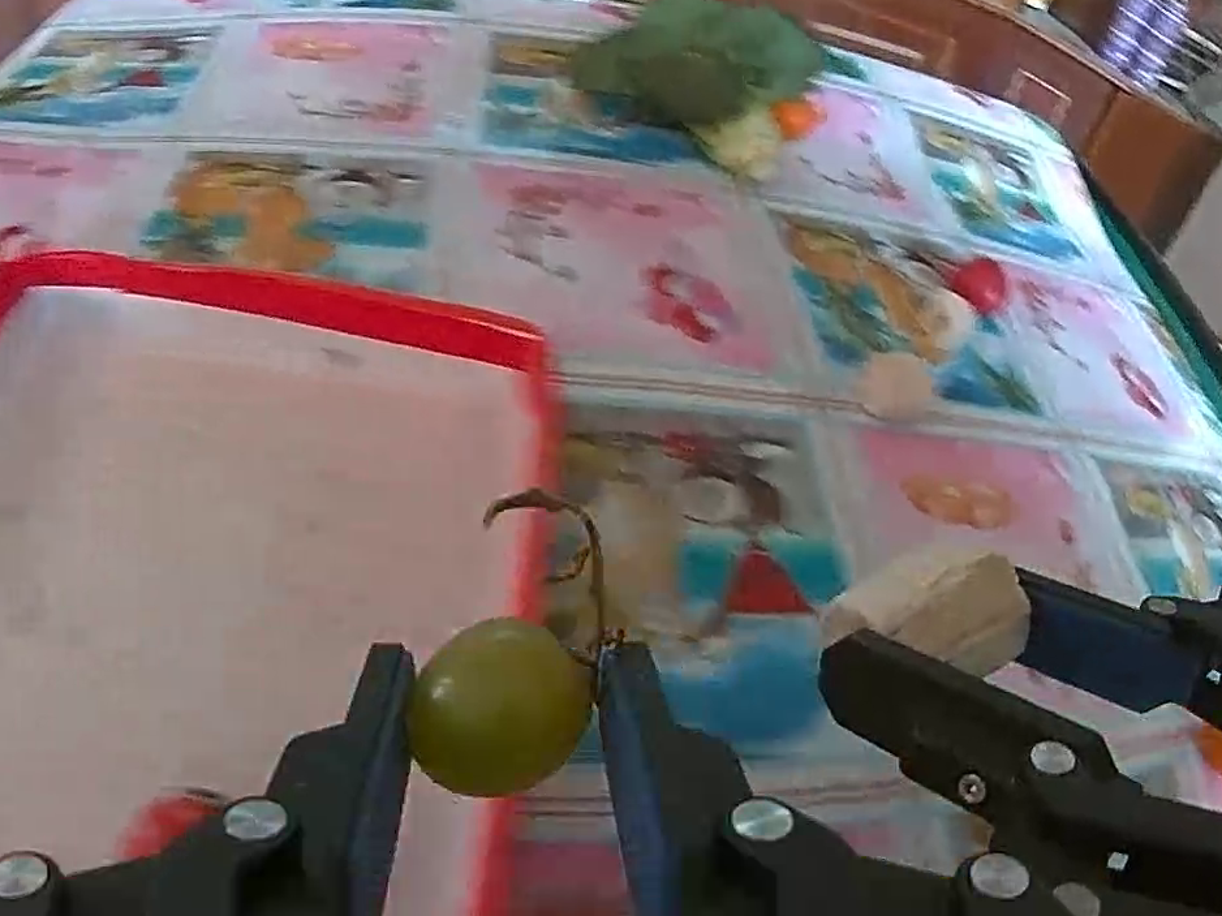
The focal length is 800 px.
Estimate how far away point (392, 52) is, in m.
0.422
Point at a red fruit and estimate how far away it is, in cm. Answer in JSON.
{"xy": [981, 283], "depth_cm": 33.4}
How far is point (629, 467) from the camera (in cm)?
25.9
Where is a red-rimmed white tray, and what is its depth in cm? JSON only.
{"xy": [127, 542], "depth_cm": 21.3}
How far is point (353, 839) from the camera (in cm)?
7.7
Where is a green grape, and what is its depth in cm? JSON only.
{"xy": [497, 713], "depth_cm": 10.4}
